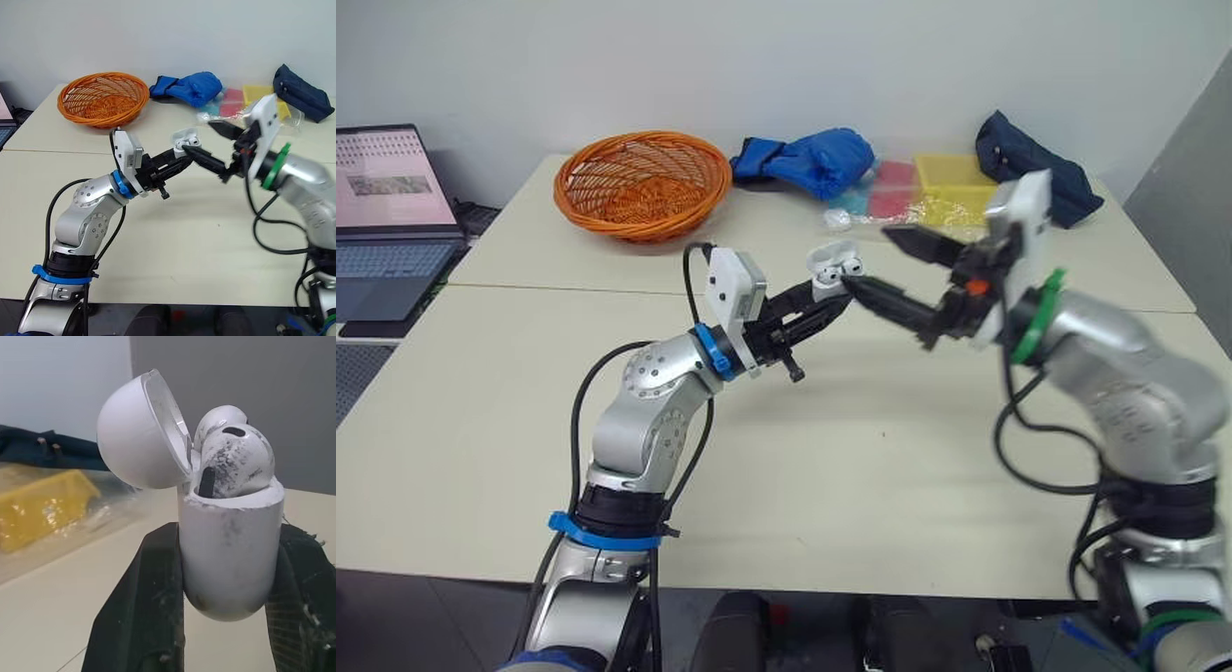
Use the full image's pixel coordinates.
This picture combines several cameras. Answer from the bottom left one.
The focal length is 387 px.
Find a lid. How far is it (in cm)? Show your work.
Location: (138, 432)
Endpoints: (120, 388), (165, 487)
Size in the image = √((165 − 120)² + (487 − 388)²) = 109 px
Real size ≈ 2.1 cm
Distance from the camera = focal length × real size / size in the image = 387 × 2.1 / 109 = 7.5 cm
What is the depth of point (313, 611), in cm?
6.2
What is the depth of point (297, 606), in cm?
6.5
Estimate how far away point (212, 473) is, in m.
0.07
